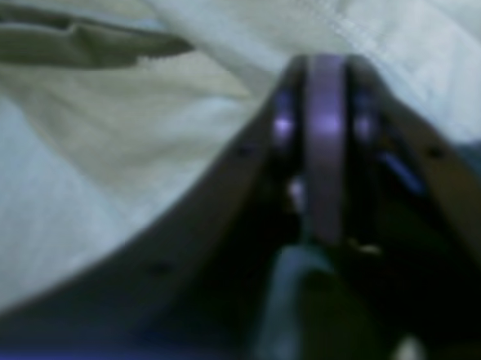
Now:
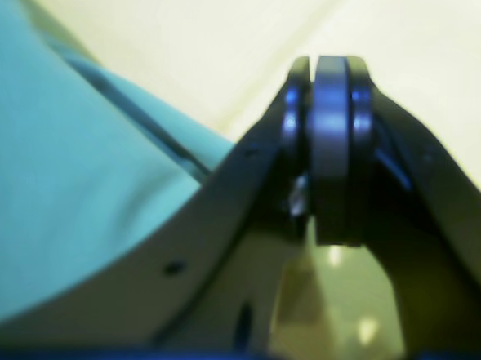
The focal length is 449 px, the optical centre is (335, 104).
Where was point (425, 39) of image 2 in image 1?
out of view
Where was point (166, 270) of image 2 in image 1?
on the gripper
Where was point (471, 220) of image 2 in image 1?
on the gripper
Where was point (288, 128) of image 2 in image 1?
on the gripper
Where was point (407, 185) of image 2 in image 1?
on the gripper
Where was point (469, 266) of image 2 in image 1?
on the gripper
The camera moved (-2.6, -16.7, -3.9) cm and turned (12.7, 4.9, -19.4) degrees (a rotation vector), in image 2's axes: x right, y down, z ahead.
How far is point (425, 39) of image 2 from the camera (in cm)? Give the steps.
Same point in image 1: out of view, so can't triangulate
Estimated depth ≈ 20.1 cm
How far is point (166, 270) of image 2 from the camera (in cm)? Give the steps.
Same point in image 1: it moves with the camera, so can't triangulate
Estimated depth ≈ 5.8 cm
